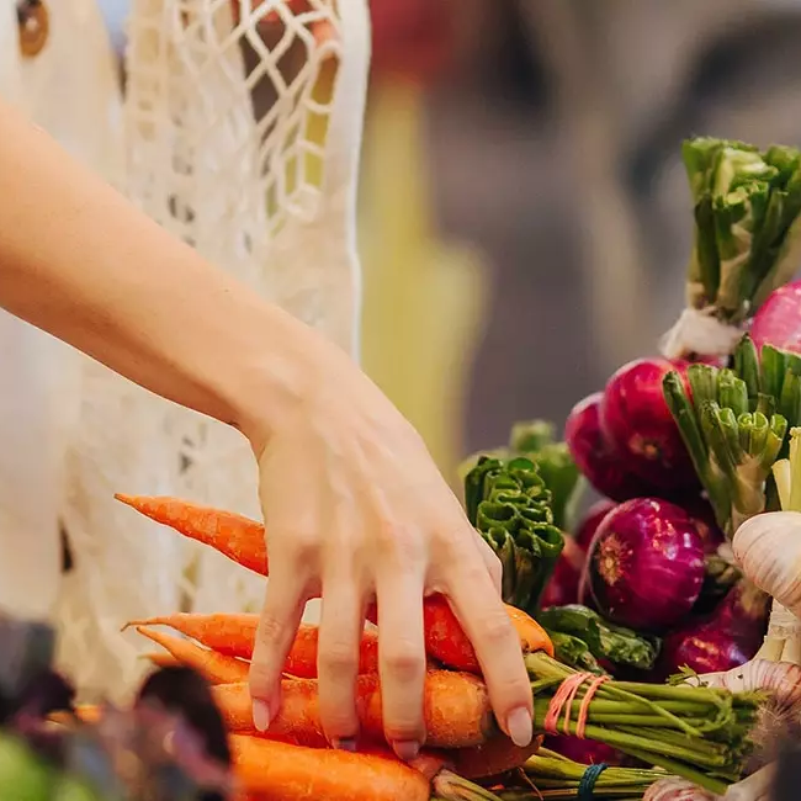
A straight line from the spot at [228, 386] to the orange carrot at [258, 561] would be 128 mm long.
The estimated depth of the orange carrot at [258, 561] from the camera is 1109 mm.
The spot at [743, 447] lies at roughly 1066 mm from the camera.
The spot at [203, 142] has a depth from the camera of 1310 mm.
